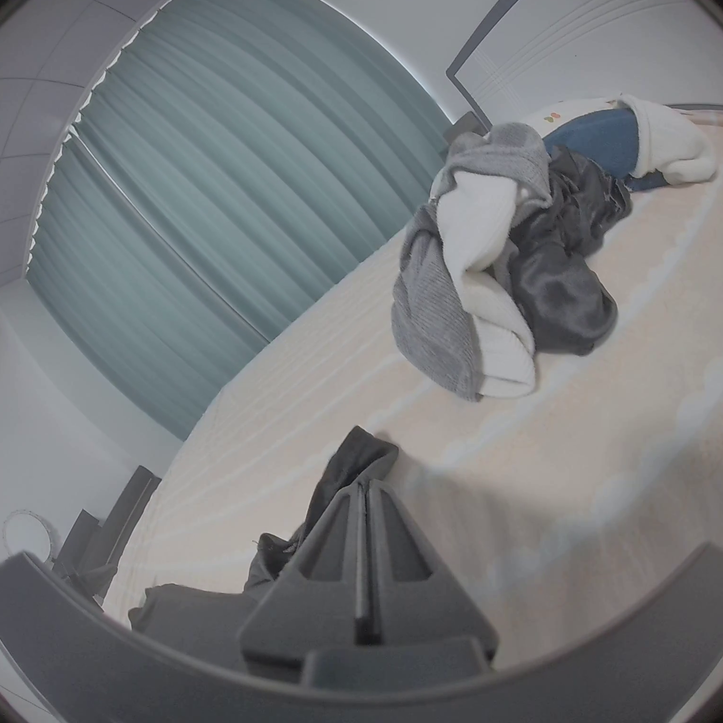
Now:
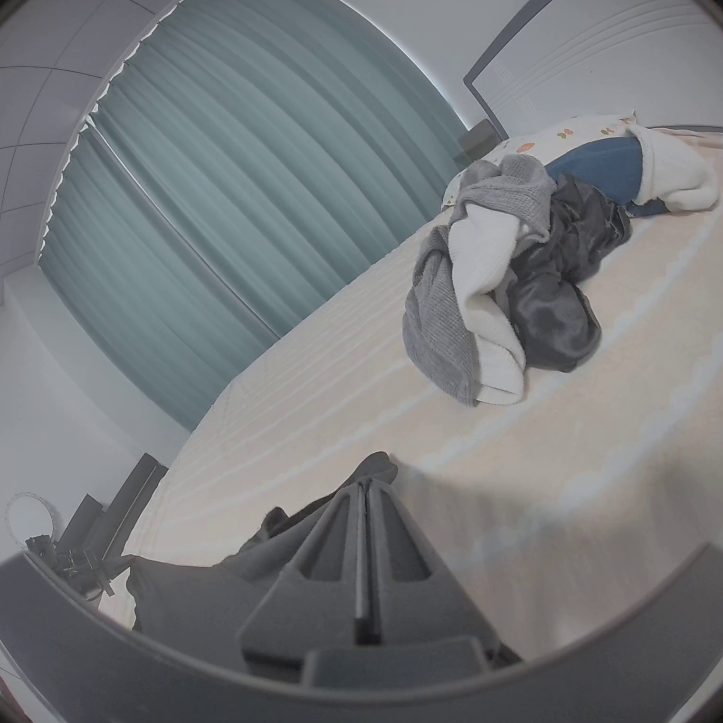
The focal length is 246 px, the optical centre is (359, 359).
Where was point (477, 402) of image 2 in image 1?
[481, 396]
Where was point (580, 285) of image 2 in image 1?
[586, 260]
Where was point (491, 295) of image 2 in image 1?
[490, 271]
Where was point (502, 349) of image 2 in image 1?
[506, 332]
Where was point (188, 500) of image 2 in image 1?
[178, 514]
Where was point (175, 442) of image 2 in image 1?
[169, 454]
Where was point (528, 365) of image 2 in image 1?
[538, 349]
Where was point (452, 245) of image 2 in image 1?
[441, 220]
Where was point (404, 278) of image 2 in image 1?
[393, 271]
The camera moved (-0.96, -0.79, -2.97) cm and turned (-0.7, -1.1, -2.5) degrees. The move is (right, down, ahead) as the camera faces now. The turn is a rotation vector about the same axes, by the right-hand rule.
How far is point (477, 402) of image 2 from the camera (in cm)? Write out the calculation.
Same point in image 1: (481, 396)
Lens distortion: too large to triangulate
Depth ≈ 19.4 cm
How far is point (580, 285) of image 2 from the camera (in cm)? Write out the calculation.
Same point in image 1: (586, 260)
Lens distortion: too large to triangulate
Depth ≈ 19.1 cm
